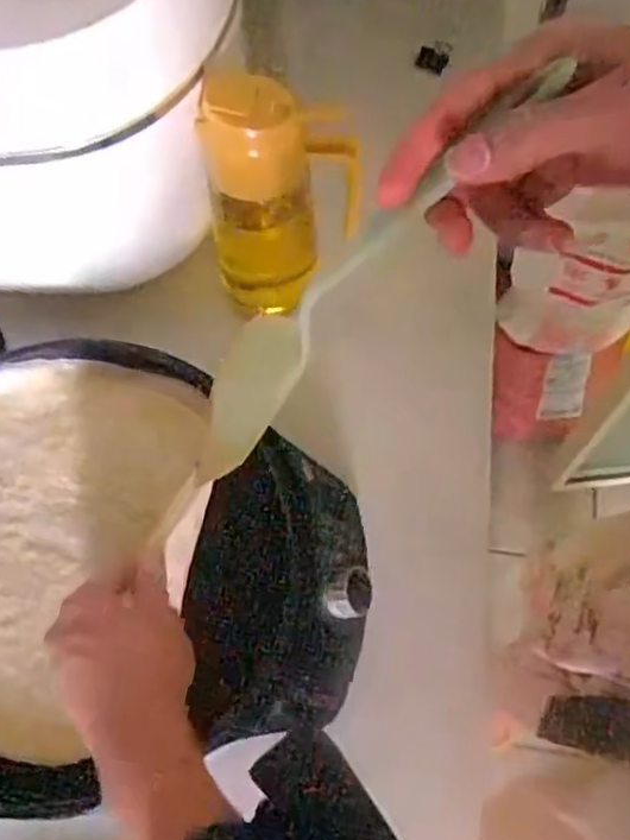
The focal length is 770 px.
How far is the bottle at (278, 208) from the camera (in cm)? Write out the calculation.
Edge pixels: (245, 69), (278, 315)
Real size ≈ 16.3 cm
Size in pixels = √((278 - 245)² + (315 - 69)²) = 248 px
Distance from the camera = focal length × real size / size in pixels = 770 × 16.3 / 248 = 50.6 cm
